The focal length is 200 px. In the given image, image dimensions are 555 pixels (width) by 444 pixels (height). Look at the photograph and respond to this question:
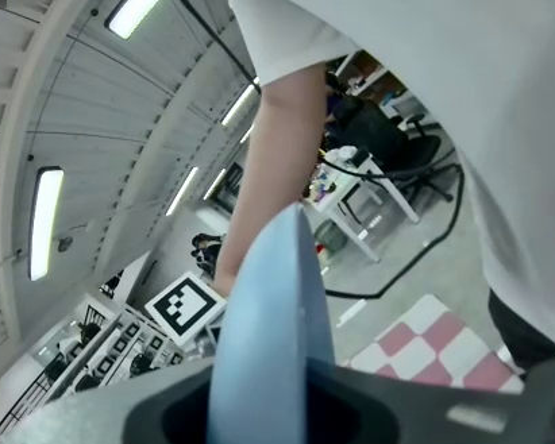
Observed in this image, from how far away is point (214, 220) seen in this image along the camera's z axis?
4.848 metres

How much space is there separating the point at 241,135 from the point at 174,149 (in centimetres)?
215.6

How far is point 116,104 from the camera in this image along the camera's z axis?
163.4cm

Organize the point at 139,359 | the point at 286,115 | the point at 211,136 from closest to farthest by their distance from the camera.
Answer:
1. the point at 286,115
2. the point at 139,359
3. the point at 211,136

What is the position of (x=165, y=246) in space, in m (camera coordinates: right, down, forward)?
(-2.781, 0.548, 4.585)

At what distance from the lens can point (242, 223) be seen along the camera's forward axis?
0.778ft

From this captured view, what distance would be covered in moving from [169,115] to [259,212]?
3.144 m

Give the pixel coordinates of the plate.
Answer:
[266,387]

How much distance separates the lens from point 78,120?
4.219 feet

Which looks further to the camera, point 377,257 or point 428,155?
point 377,257

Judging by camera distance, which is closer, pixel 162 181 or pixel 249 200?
pixel 249 200

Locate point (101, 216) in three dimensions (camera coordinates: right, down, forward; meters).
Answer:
(-2.563, -0.174, 2.391)

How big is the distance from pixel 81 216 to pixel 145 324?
1917 millimetres

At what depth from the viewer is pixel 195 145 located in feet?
13.246

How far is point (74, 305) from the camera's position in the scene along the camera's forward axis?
221.6cm

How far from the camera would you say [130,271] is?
4.004 meters

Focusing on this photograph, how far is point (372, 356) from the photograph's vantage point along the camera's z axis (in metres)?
0.444

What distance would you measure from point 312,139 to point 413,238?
1864mm
